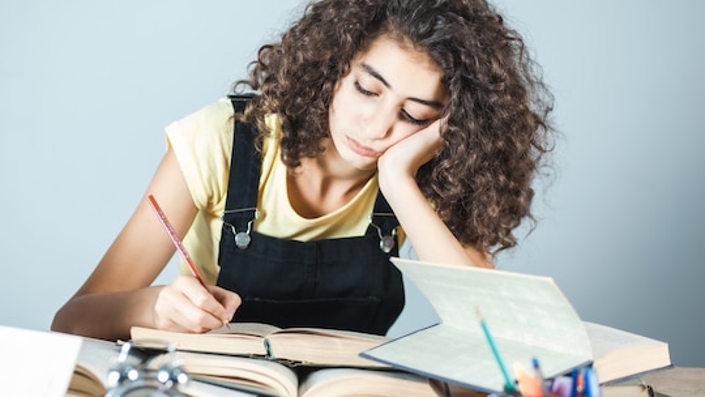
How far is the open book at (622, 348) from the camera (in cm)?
127.8
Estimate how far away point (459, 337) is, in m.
1.231
